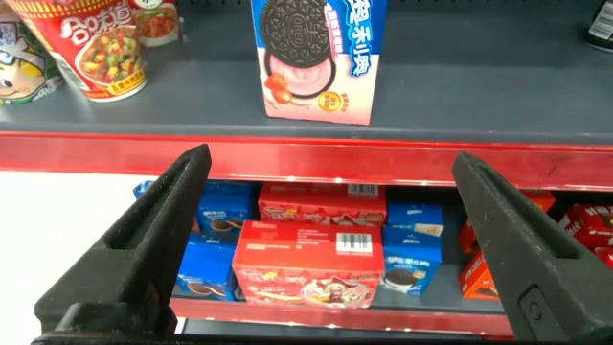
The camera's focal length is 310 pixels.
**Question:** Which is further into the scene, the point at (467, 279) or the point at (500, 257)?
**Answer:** point at (467, 279)

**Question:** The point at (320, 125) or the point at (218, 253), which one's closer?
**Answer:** point at (320, 125)

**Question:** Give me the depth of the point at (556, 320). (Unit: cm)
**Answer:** 7.1

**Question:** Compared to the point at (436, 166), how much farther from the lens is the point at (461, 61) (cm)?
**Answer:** 10.2

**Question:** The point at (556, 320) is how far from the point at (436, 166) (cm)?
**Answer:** 19.1

